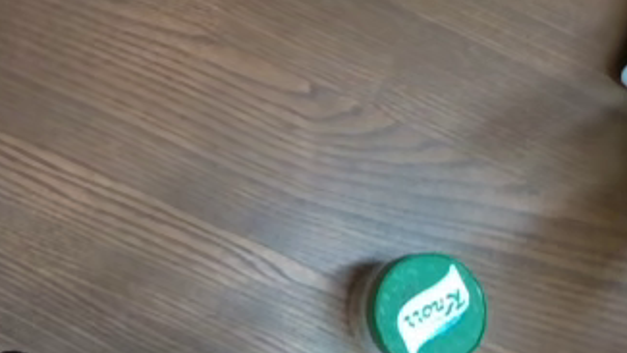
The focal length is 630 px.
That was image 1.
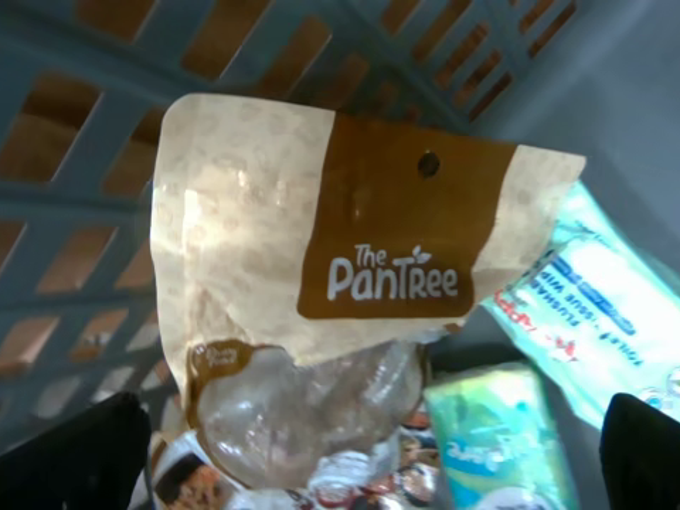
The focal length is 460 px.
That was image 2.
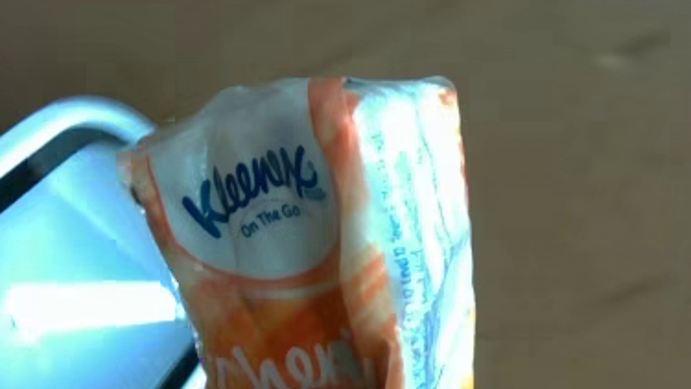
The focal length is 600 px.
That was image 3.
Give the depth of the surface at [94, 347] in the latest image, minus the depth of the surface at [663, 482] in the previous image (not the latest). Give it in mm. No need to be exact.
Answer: 91
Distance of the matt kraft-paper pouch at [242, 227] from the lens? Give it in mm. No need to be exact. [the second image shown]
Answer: 136
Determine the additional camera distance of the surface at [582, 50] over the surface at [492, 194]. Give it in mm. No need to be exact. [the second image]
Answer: 44
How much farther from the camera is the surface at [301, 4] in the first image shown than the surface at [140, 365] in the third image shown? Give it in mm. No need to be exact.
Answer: 299
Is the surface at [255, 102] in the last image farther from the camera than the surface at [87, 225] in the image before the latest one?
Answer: no
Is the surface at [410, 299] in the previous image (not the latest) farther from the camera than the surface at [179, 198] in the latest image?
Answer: yes
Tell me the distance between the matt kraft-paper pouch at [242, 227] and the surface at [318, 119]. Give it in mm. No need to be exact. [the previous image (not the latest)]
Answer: 38
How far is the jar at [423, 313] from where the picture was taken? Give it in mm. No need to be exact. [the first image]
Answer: 345
